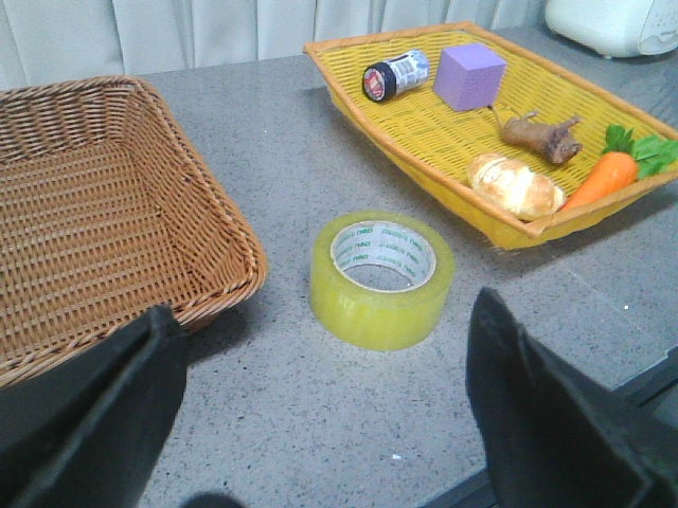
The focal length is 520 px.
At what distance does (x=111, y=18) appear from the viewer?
642 mm

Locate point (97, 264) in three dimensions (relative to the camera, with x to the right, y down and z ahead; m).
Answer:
(-0.191, 0.027, 0.414)

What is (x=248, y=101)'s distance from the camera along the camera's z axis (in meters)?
0.676

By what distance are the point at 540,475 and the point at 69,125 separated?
1.822 feet

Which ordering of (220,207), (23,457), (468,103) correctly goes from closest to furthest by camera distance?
(23,457), (220,207), (468,103)

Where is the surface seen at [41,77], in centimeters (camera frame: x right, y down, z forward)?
(-36.7, -18.8, 64.5)

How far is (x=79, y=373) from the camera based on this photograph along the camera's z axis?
3.13 inches

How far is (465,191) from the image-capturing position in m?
0.440

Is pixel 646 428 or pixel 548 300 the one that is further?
pixel 548 300

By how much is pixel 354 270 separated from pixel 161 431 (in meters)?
0.361

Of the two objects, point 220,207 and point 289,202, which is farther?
point 289,202

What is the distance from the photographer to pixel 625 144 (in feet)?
1.874

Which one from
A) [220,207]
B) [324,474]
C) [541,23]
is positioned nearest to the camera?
[324,474]

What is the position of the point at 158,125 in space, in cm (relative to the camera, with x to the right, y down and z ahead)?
(-16.9, -9.8, 48.7)

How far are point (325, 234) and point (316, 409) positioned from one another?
0.437ft

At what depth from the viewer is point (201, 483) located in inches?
12.05

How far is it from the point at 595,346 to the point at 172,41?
0.617m

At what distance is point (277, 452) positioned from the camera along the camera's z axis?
32.4cm

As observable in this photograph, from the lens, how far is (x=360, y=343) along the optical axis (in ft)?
1.273

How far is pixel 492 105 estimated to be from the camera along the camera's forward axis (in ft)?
2.298

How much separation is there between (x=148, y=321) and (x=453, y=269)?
1.062ft

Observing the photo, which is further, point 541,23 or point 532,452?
point 541,23

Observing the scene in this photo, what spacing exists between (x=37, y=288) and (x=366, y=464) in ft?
0.887
